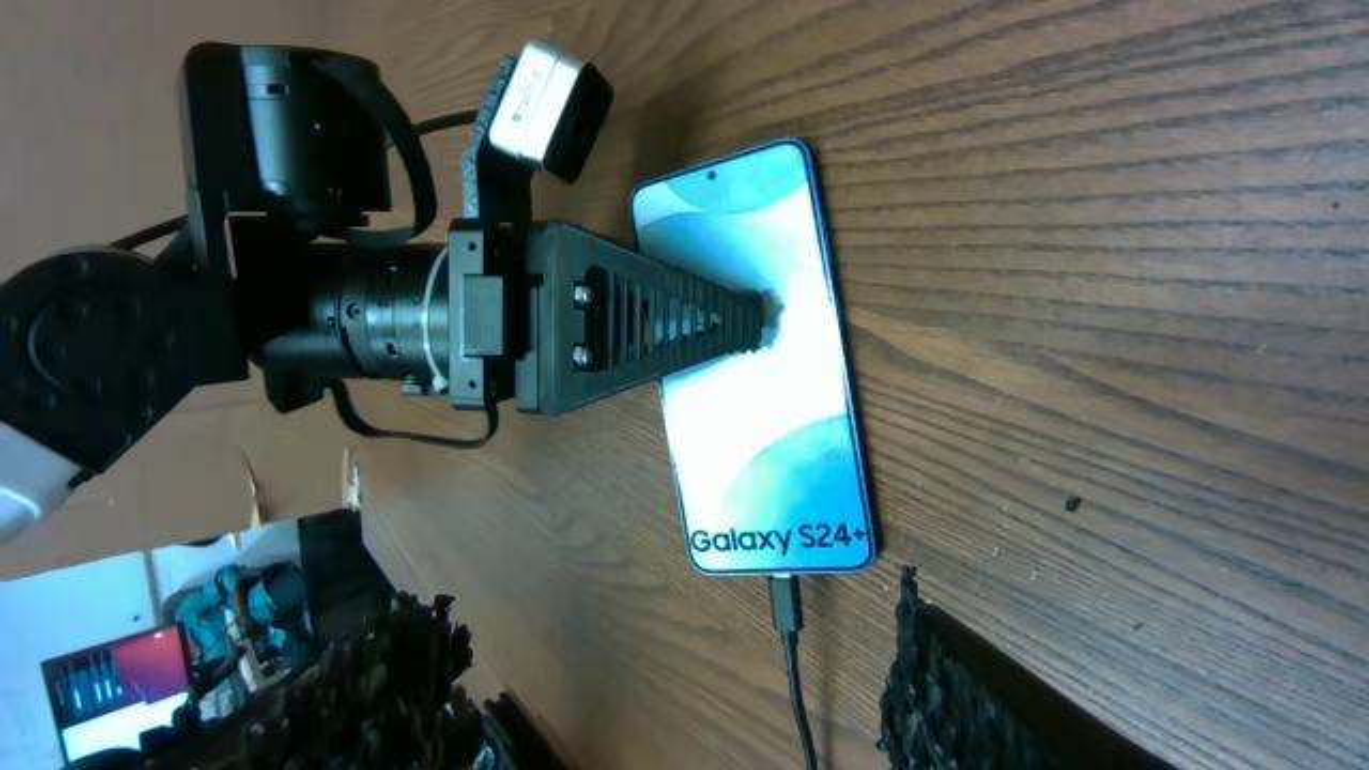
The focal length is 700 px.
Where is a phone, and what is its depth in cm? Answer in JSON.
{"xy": [762, 426], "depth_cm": 27.0}
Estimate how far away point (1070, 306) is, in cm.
19.1
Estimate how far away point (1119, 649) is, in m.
0.19
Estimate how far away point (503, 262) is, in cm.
23.3
